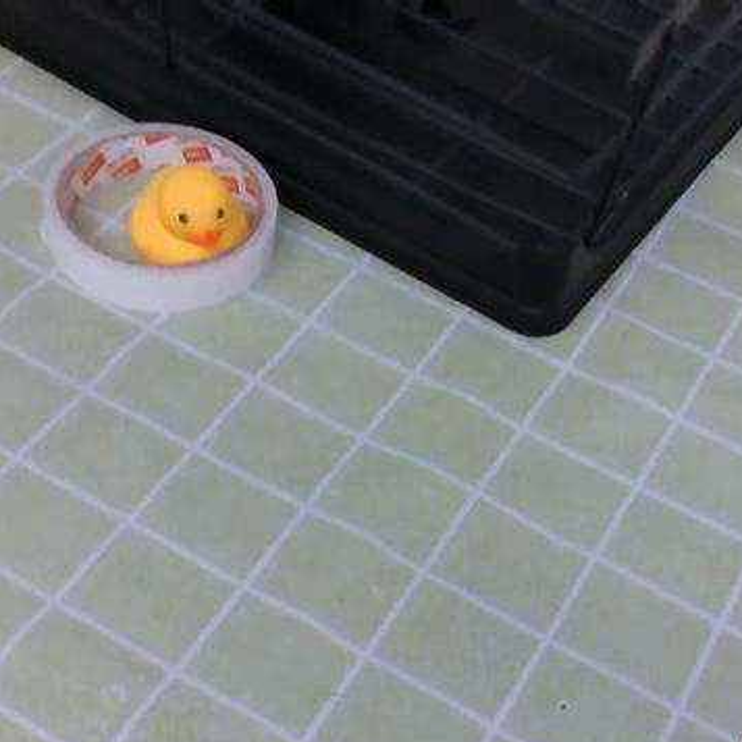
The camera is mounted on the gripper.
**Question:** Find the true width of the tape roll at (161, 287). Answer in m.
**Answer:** 0.093m

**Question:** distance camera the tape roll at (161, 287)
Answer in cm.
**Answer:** 49.5cm

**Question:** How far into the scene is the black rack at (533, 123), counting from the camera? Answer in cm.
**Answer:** 58.0cm

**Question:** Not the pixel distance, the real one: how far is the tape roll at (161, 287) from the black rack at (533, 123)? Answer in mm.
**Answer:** 200mm

